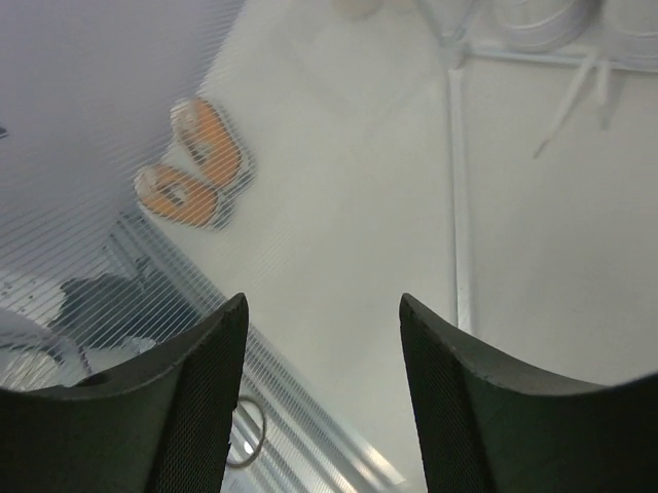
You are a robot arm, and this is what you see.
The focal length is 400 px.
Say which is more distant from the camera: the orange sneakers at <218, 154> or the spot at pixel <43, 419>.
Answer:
The orange sneakers at <218, 154>
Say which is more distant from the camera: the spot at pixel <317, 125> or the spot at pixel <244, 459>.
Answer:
The spot at pixel <317, 125>
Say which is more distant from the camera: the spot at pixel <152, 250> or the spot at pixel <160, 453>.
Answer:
The spot at pixel <152, 250>
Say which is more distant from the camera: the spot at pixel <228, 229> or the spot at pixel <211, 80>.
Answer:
The spot at pixel <211, 80>
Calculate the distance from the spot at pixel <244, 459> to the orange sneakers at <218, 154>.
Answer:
About 15.6 inches
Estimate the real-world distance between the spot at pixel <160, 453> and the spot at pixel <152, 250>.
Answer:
About 26.5 inches
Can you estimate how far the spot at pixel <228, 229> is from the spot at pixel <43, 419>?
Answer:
About 21.5 inches
